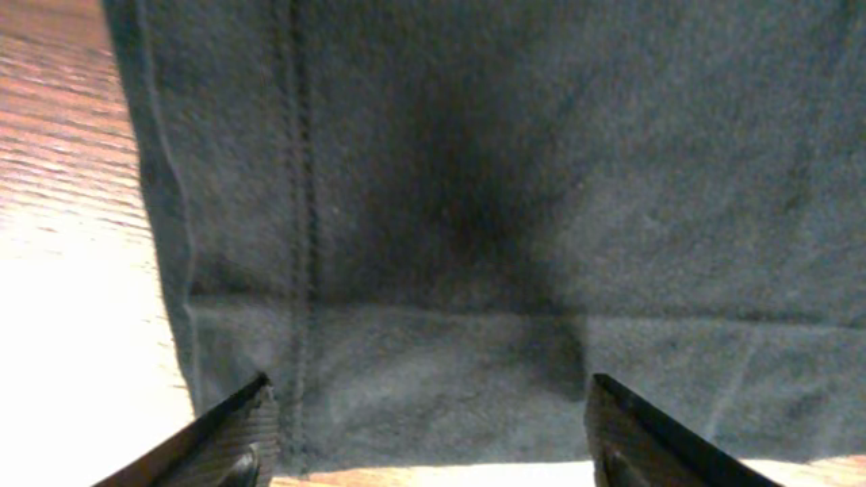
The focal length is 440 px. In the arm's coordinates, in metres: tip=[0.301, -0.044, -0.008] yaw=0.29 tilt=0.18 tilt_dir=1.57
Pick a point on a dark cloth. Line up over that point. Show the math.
Dark cloth: pixel (497, 196)
Going straight down, the gripper lands at: (428, 387)
Error right in the image ≈ 0.012 m
Error up in the image ≈ 0.044 m
Image right, in the arm's axes = (cos(yaw), sin(yaw)) = (cos(0.29), sin(0.29)) = (0.958, 0.286)
Image up, in the arm's axes = (-sin(yaw), cos(yaw)) = (-0.286, 0.958)
Move = error right × image right + error up × image up = 0.012 × (0.958, 0.286) + 0.044 × (-0.286, 0.958) = (-0.001, 0.046) m
Target = tip + move = (0.301, -0.044) + (-0.001, 0.046) = (0.300, 0.002) m
Distance to move = √((-0.001)² + 0.046²) = 0.046 m
Already lined up (within 0.02 m)? 0.046 ≥ 0.02, so no
